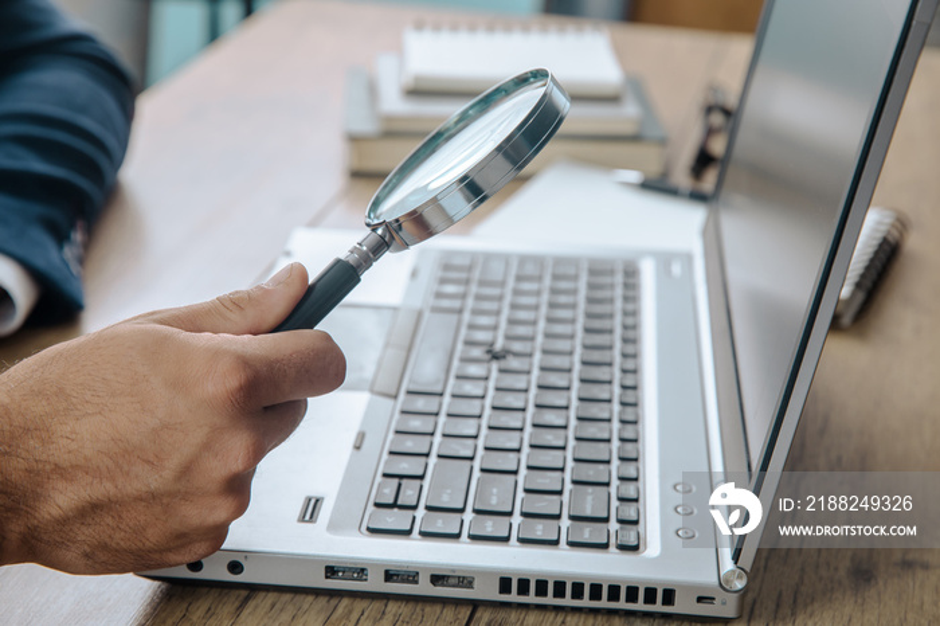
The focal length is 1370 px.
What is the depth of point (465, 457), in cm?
58.6
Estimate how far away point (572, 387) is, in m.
0.636
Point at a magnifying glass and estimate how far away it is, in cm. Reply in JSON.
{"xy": [443, 182], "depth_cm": 53.4}
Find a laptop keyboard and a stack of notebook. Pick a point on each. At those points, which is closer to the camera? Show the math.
Laptop keyboard: at (519, 407), depth ≈ 61.9 cm
Stack of notebook: at (480, 67), depth ≈ 92.8 cm
Depths: 61.9 < 92.8
Answer: laptop keyboard
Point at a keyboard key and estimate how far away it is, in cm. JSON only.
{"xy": [434, 353], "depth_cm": 65.8}
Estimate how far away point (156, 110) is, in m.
0.997
